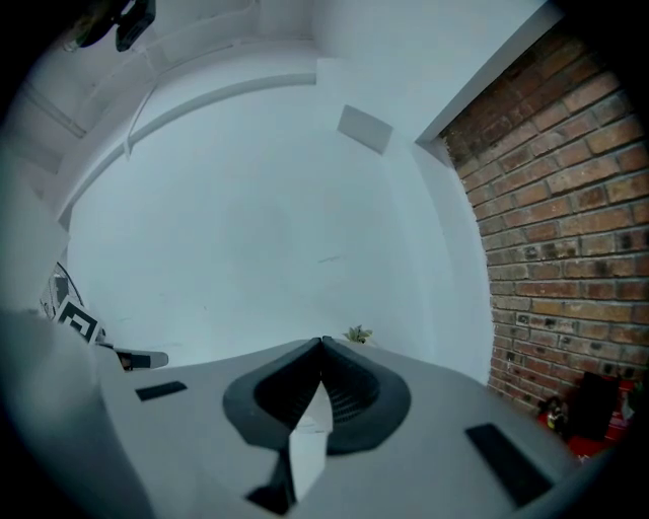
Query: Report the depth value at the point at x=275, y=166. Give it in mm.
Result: 514 mm
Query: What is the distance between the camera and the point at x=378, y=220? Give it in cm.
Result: 55.1 cm
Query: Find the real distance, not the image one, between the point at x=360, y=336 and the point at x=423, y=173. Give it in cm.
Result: 56.3 cm
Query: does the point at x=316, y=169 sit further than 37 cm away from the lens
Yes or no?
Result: yes
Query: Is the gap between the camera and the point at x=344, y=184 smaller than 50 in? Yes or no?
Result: yes
